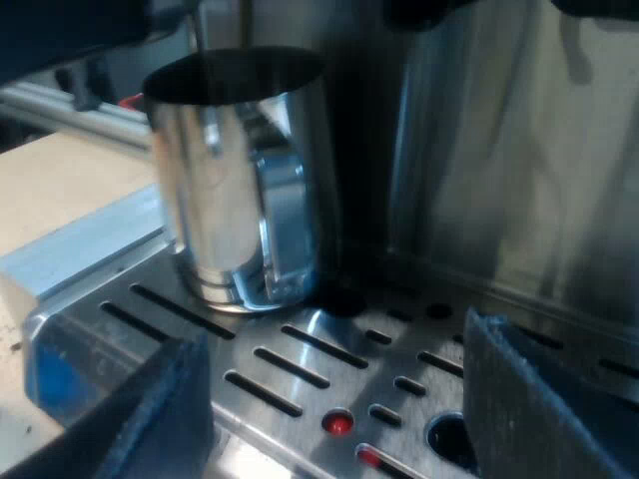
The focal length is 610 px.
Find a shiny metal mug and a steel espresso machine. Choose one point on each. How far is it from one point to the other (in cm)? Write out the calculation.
Shiny metal mug: at (243, 149), depth ≈ 22.4 cm
Steel espresso machine: at (371, 276), depth ≈ 27.9 cm
Difference in the image plane ≈ 7.1 cm
Depth difference = 27.9 - 22.4 = 5.5 cm
Distance = √(difference in the image plane² + depth difference²) = √(7.1² + 5.5²) = 9.0 cm
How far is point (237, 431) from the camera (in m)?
0.21
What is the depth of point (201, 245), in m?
0.25
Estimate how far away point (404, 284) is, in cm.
27.2
